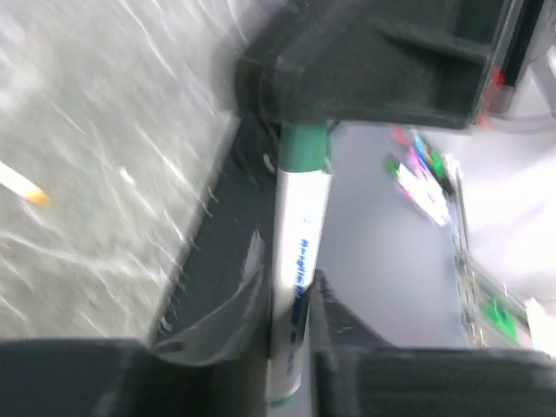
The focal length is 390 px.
Input: Say whether the arm needs to shift left or right to align with the yellow-capped pen at <34, 197>. Tell me briefly.
Output: Easy: left.
Input: Please find the distance between the slim white plastic marker pen at <303, 170> and the gripper's fingertips. Round it. Tell me briefly.
Output: Around 6 cm, I'd say.
Input: What is the forward (approach-axis) distance from the jaw tips to the yellow-capped pen at <34, 197>? Round it. Tell me briefly.
Output: About 11 cm along the axis.
